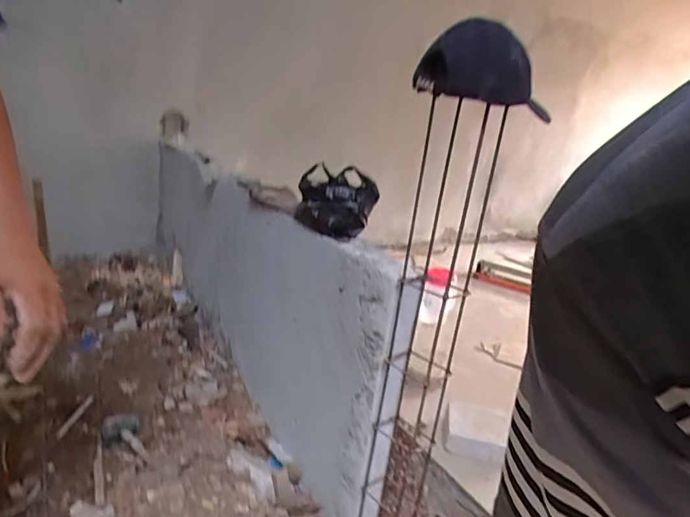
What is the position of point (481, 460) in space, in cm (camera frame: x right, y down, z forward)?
(40.6, 59.9, 142.4)

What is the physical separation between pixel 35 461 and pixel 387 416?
88.5 cm

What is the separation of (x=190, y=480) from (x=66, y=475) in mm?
320

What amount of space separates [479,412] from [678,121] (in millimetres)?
1481

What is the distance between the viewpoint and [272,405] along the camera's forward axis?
1449mm

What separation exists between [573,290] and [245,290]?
1.918 metres

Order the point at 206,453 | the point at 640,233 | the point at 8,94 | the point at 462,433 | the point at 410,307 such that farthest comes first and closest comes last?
the point at 8,94 → the point at 462,433 → the point at 206,453 → the point at 410,307 → the point at 640,233

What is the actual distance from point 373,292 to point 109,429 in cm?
85.9

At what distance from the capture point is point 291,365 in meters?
1.375

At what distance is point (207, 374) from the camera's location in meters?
1.642

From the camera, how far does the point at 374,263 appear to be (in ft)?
3.276

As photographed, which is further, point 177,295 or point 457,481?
point 177,295

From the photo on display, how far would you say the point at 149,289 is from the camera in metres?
2.402

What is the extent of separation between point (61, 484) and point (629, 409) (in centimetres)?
138.4

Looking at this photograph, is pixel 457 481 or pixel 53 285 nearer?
pixel 53 285

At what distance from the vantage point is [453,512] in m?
1.365

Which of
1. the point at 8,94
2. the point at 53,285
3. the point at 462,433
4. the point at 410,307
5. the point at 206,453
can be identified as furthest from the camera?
the point at 8,94

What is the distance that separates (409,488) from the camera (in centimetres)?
140.8

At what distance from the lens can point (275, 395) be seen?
146.4cm

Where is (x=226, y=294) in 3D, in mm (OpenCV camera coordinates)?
(-509, 153, 2055)

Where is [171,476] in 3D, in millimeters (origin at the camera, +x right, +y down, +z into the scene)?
(-426, 535, 1177)

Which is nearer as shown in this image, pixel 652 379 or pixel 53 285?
pixel 652 379

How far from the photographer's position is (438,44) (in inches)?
29.96
